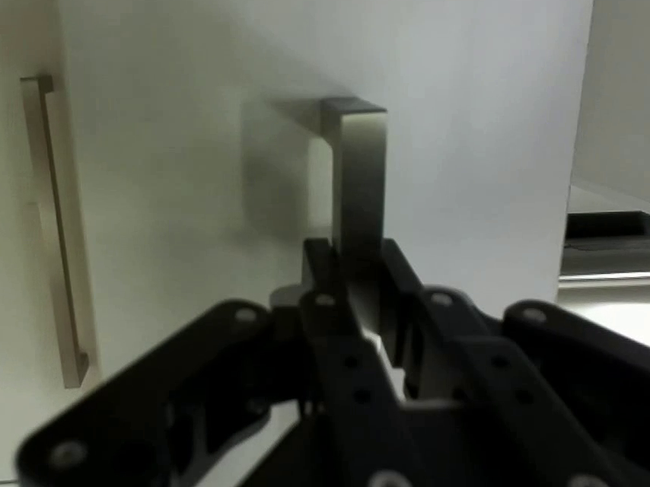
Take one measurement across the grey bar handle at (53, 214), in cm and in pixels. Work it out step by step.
Physical size ≈ 24.9 cm
Edges: (35, 76), (76, 387)
Size in the image = √((76 − 35)² + (387 − 76)²) = 314 px
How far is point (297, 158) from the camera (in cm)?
18.6
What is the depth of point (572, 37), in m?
0.18
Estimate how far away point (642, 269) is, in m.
0.97
